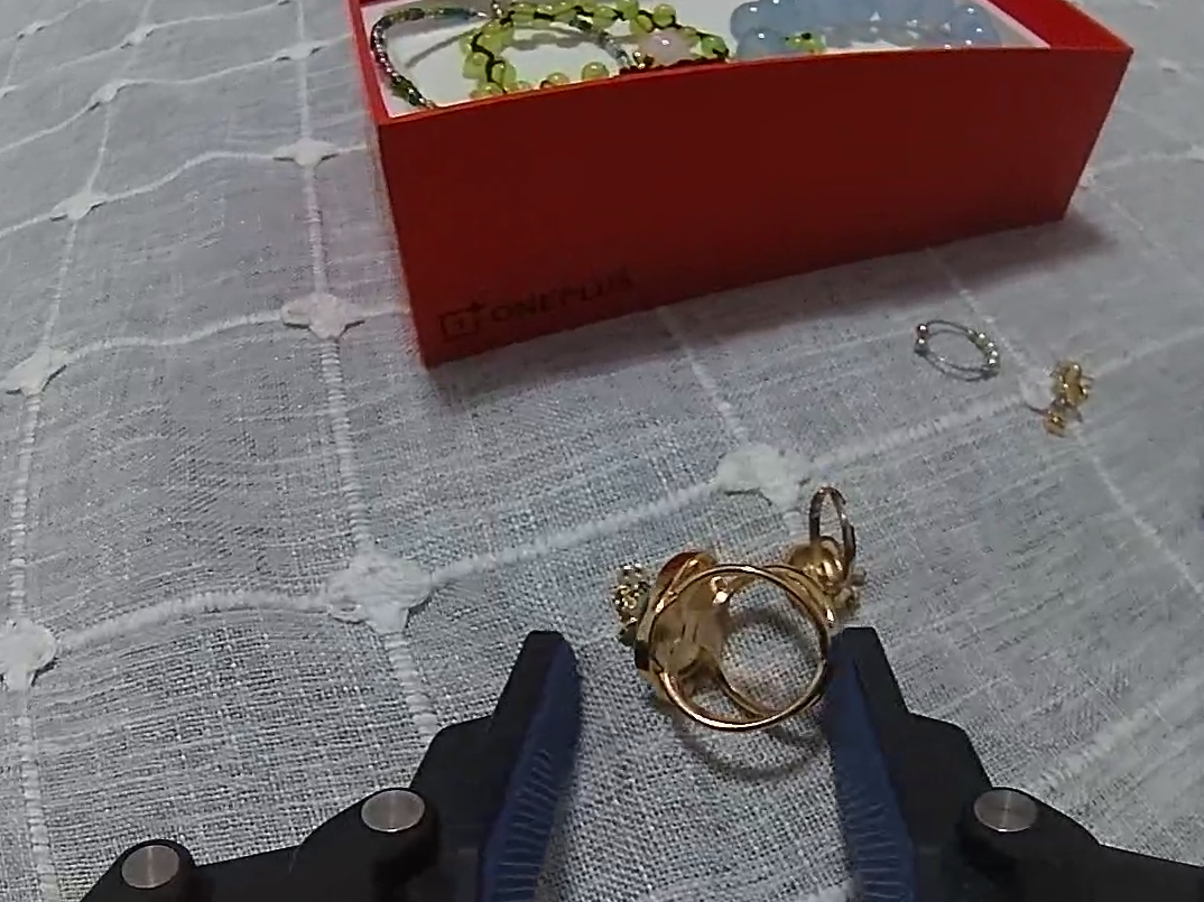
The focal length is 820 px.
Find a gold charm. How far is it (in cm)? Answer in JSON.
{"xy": [675, 616], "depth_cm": 12.4}
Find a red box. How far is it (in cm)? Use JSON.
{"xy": [544, 212], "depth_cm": 14.5}
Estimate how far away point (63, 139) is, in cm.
19.9
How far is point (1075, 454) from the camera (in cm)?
16.0
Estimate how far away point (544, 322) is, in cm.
16.5
